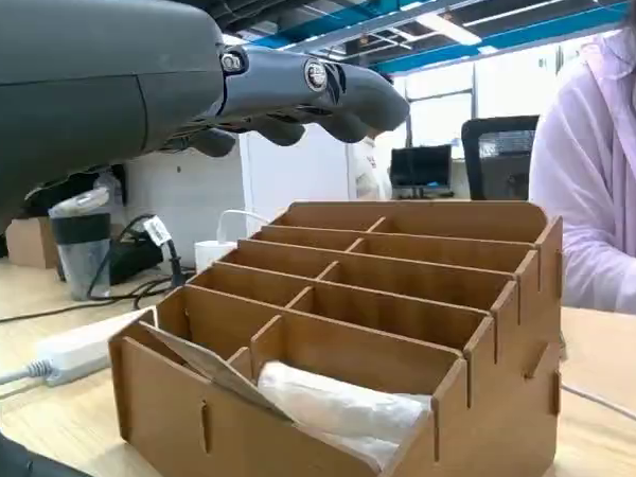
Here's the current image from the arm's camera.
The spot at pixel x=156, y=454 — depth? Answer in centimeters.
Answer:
about 23 cm
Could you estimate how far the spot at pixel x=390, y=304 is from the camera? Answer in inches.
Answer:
about 8 in
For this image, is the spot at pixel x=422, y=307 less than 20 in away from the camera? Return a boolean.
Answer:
true
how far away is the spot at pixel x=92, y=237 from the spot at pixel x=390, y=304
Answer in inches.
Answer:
about 20 in
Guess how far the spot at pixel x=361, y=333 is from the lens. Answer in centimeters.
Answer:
about 19 cm
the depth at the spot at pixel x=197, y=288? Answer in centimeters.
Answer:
about 28 cm
